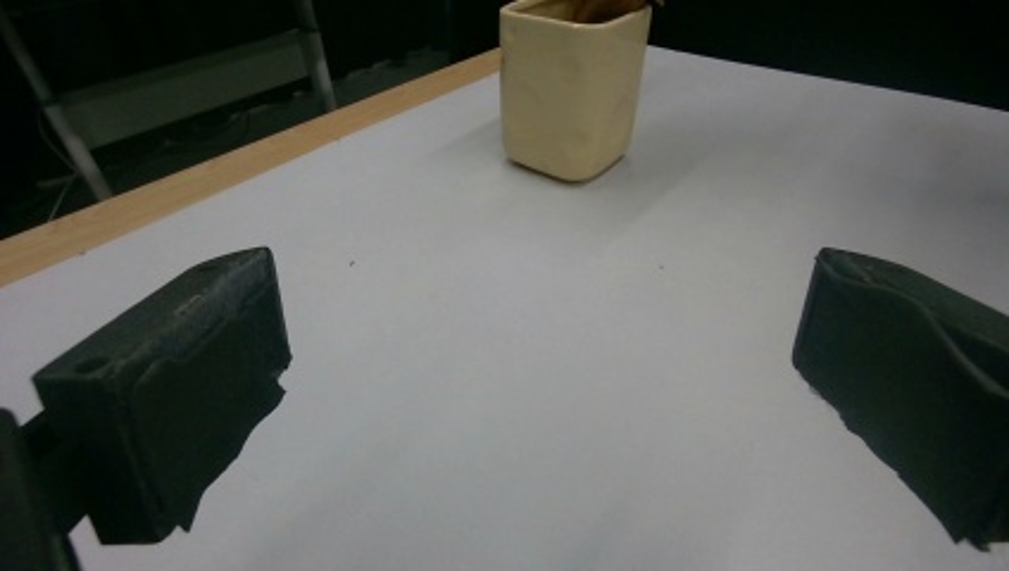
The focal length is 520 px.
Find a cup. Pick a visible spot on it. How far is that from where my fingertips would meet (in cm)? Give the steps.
Where the fingertips would meet: at (527, 263), depth ≈ 10.8 cm
Cup: at (574, 84), depth ≈ 32.9 cm
Forward = object depth − fingertip depth = 32.9 − 10.8 = 22.1 cm
Right of the fingertips ≈ 4.0 cm
Down from the fingertips ≈ -12.4 cm
Total distance = √(forward² + right² + down²) = √(22.1² + 4.0² + (-12.4)²) = 25.7 cm
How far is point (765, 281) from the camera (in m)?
0.298
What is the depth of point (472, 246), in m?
0.325
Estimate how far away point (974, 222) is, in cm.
34.2
